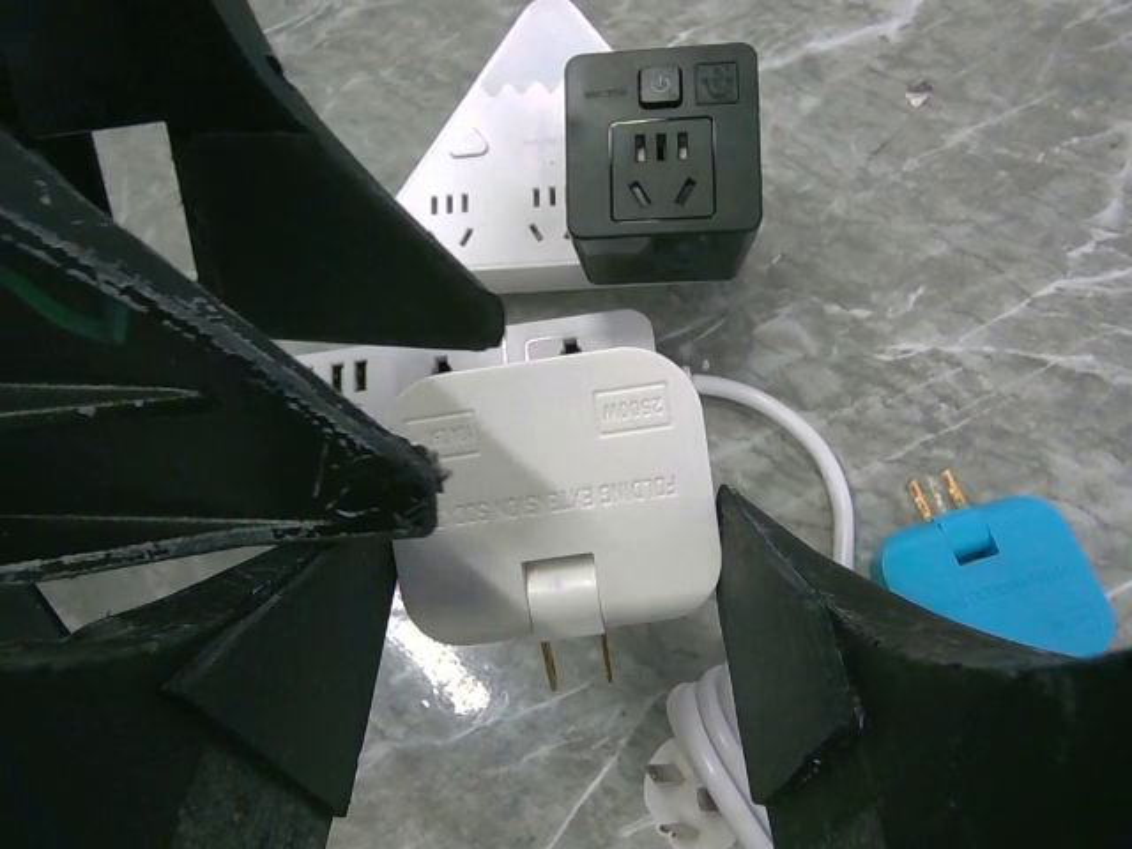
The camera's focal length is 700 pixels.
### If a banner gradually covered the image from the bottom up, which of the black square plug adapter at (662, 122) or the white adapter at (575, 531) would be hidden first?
the white adapter

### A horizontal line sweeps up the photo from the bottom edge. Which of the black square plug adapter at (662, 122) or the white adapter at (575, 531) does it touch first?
the white adapter

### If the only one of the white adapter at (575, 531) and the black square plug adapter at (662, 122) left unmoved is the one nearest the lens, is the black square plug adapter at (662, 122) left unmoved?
no

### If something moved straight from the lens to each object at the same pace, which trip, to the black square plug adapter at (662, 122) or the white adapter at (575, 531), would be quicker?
the white adapter

